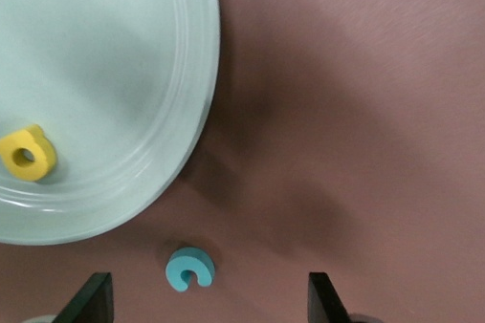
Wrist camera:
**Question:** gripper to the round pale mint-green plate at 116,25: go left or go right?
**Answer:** left

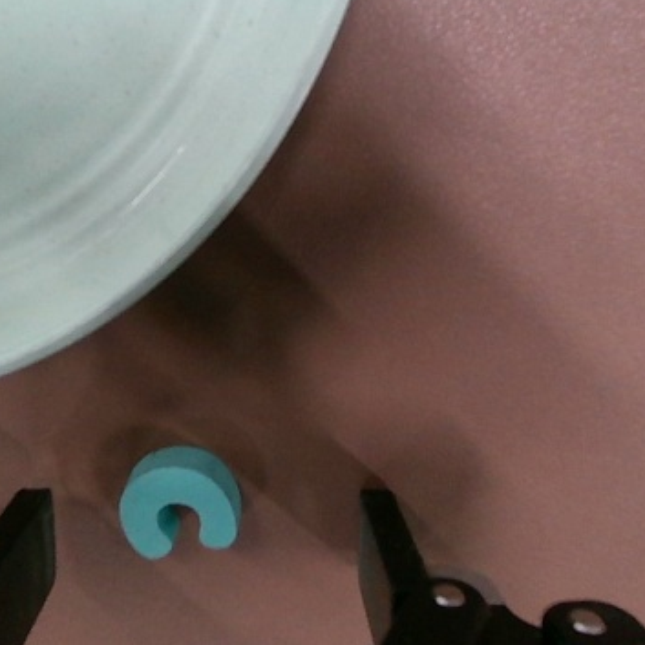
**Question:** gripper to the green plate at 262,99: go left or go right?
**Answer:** right

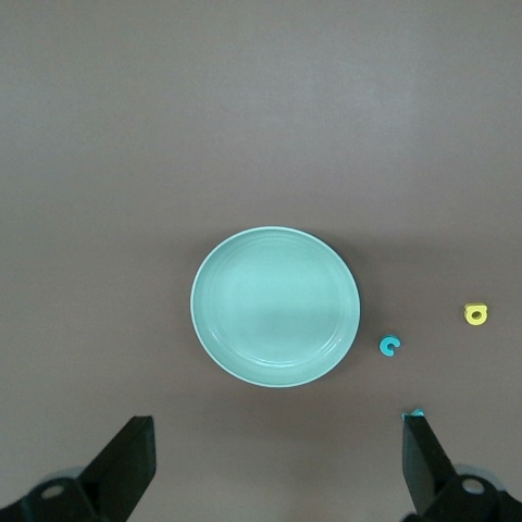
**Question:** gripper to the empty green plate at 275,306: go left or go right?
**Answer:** left

